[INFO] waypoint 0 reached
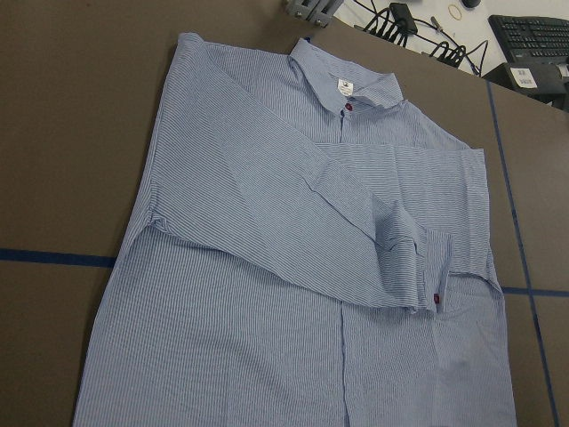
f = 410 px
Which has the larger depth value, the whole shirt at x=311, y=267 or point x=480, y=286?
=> Point x=480, y=286.
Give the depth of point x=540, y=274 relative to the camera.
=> ~68.2 centimetres.
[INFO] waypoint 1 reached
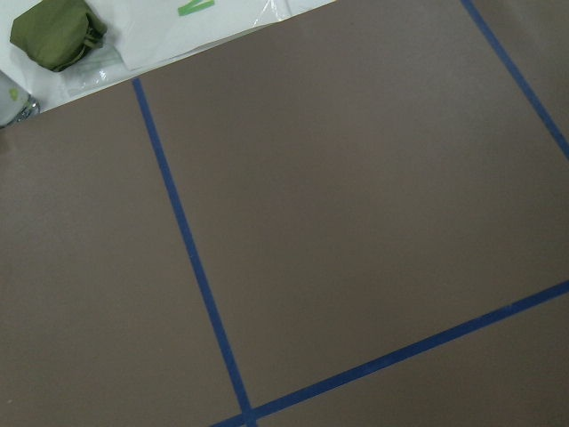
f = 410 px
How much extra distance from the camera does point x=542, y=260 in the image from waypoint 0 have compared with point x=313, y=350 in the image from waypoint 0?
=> ~24.7 centimetres.
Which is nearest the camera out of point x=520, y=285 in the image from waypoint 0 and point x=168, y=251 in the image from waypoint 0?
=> Point x=168, y=251 in the image from waypoint 0.
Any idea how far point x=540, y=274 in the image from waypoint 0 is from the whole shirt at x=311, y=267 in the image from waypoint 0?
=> ~44.2 centimetres.
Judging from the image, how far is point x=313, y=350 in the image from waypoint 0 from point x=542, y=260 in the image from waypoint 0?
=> ~47.9 centimetres.
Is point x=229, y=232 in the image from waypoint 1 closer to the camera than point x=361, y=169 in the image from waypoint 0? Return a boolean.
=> True
